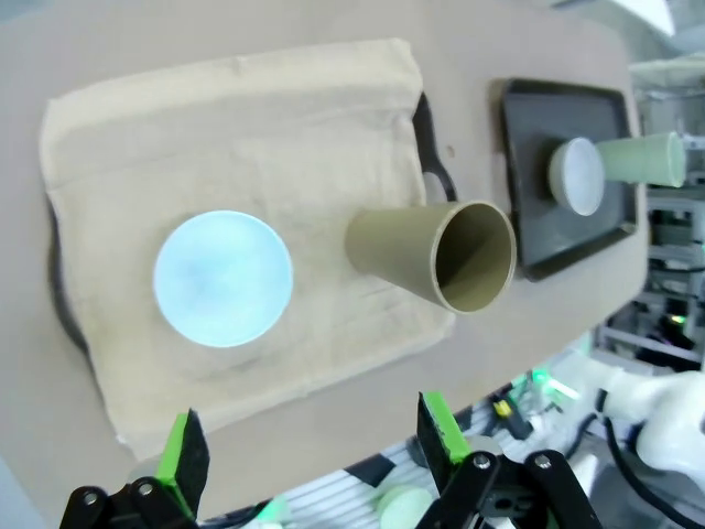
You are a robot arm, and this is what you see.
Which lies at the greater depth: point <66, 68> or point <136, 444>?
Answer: Point <136, 444> is the farther one.
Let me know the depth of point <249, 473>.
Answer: Around 16.4 inches.
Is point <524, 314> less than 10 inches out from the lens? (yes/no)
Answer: No.
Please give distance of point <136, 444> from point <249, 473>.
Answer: Around 5.3 inches.
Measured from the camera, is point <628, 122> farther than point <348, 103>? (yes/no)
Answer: Yes.
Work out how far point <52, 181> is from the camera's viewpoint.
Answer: Estimated at 10.7 inches.
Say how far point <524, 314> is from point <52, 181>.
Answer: Looks like 24.3 inches.
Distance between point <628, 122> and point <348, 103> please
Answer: Just about 24.2 inches.
